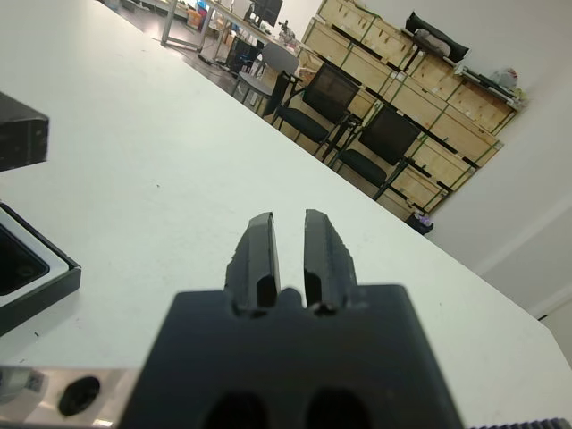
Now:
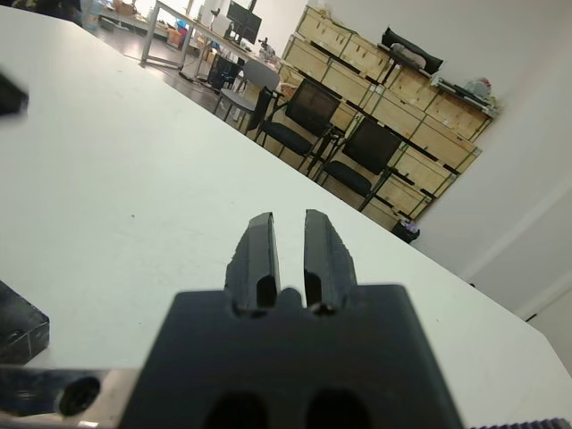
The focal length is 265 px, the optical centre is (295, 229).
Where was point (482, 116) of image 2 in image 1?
[506, 108]
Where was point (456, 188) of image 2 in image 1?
[474, 181]
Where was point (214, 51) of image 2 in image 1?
[234, 33]
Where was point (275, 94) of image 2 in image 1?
[293, 79]
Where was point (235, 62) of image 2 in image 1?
[254, 45]
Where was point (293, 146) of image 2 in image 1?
[309, 132]
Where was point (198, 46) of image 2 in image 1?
[218, 27]
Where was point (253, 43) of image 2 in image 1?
[273, 25]
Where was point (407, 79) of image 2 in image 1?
[430, 67]
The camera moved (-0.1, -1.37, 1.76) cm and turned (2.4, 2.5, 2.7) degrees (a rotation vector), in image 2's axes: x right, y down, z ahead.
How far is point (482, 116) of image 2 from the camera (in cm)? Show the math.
Same point in image 1: (506, 108)
Lens distortion: small
Corrected for the turn = (506, 108) rotated by (-2.4, -2.5, -2.7) degrees = (479, 116)
Parallax in x = 479 - 482 = -3 px, too small to triangulate
Depth by eye ≈ 262.3 cm
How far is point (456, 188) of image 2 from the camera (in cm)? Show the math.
Same point in image 1: (474, 181)
Lens distortion: small
Corrected for the turn = (474, 181) rotated by (-2.4, -2.5, -2.7) degrees = (454, 186)
Parallax in x = 454 - 456 = -2 px, too small to triangulate
Depth by eye ≈ 272.6 cm
